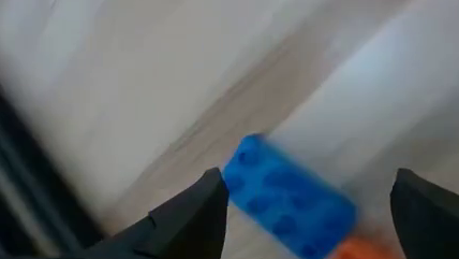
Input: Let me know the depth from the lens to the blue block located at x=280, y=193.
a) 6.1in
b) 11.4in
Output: a
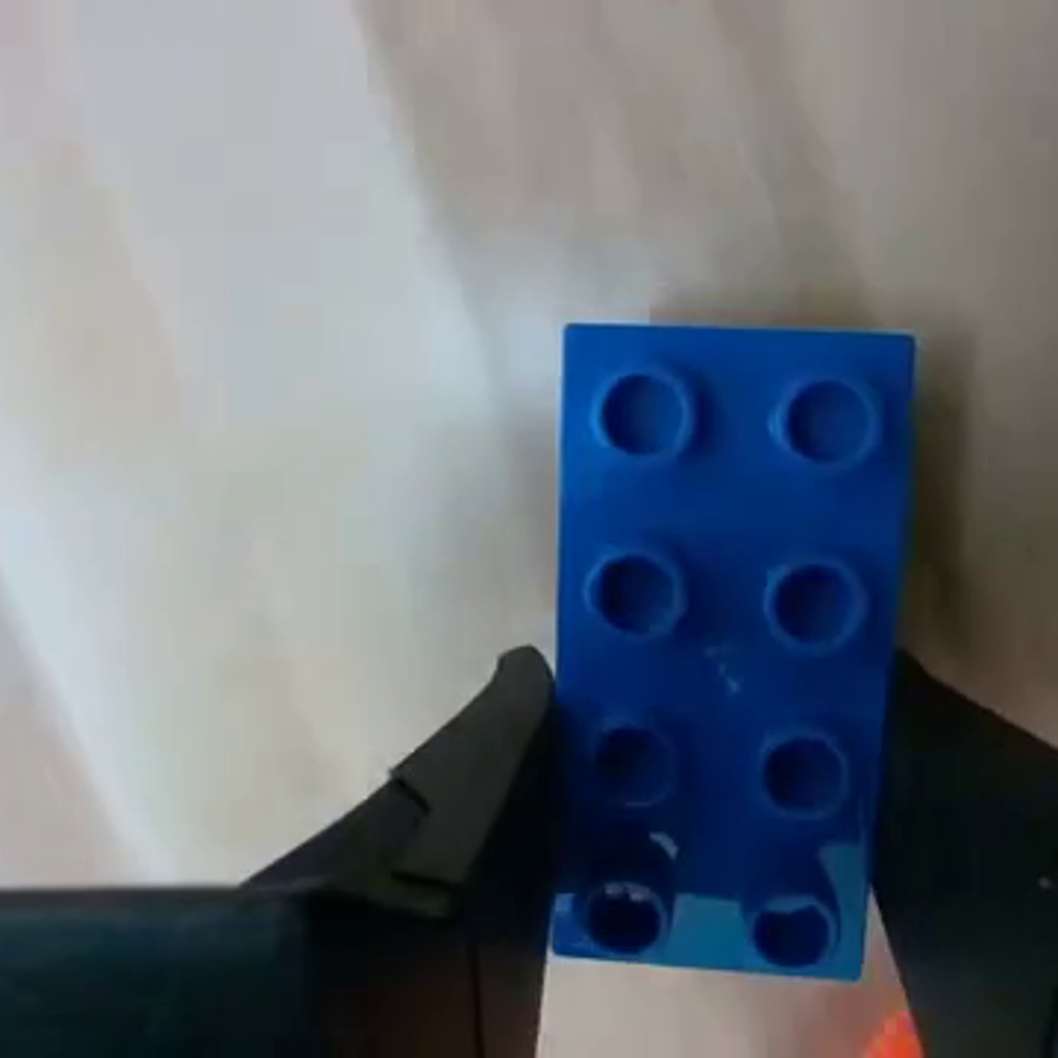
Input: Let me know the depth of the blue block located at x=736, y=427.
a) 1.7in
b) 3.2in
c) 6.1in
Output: b
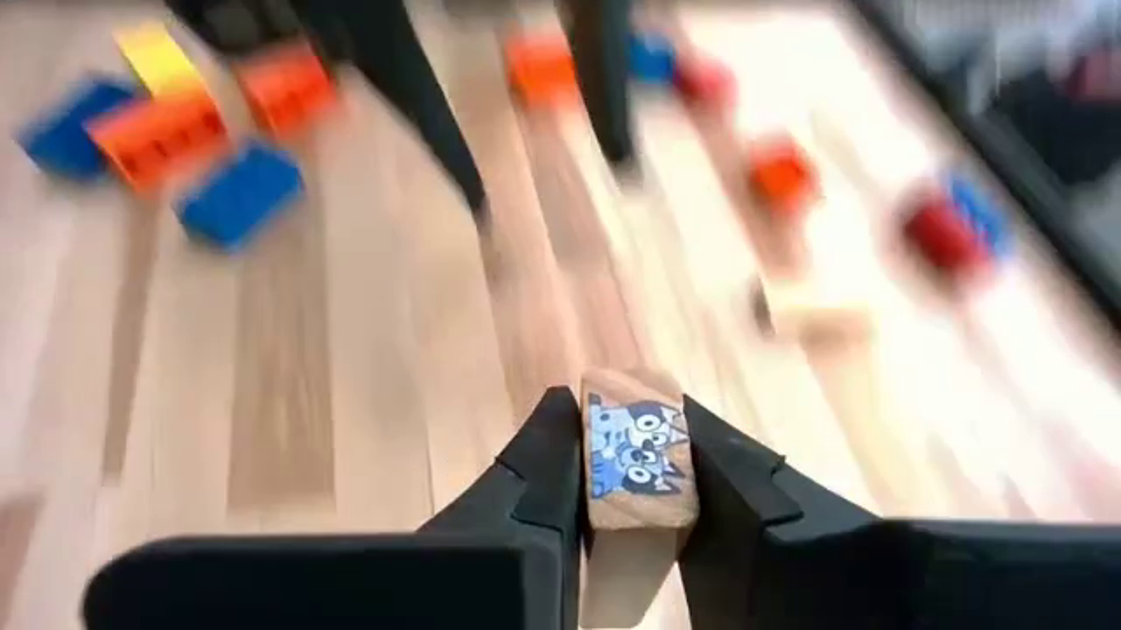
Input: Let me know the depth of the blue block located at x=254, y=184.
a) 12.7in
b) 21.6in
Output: a
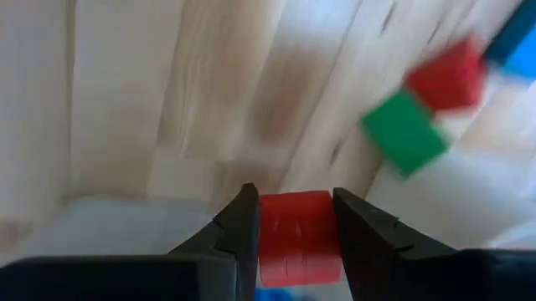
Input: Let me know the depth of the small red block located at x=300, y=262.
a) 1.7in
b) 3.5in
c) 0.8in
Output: b
